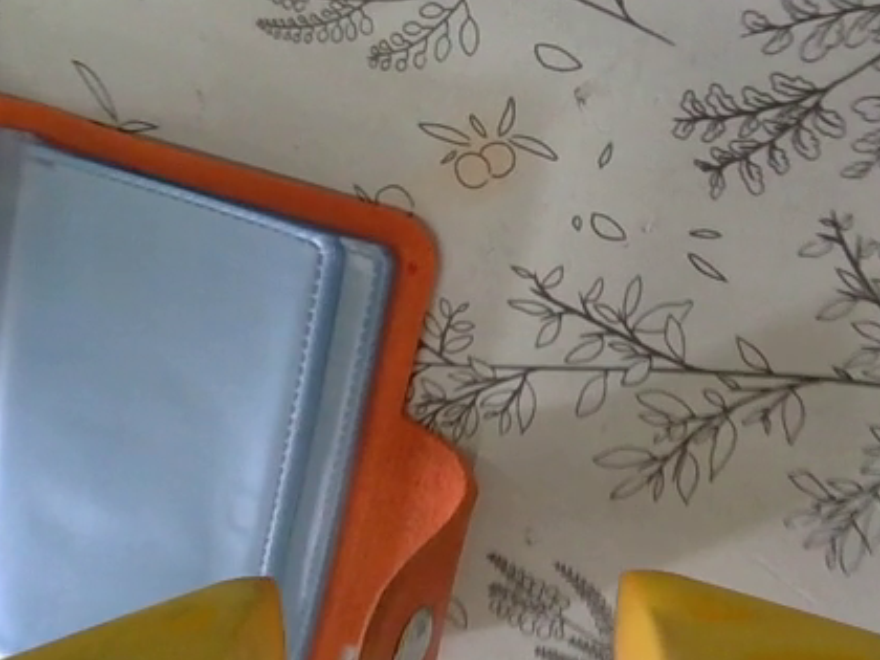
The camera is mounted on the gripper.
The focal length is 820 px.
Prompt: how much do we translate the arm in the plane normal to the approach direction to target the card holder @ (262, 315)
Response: 27 millimeters to the left; 18 millimeters up

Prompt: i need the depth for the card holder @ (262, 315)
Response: about 122 millimeters

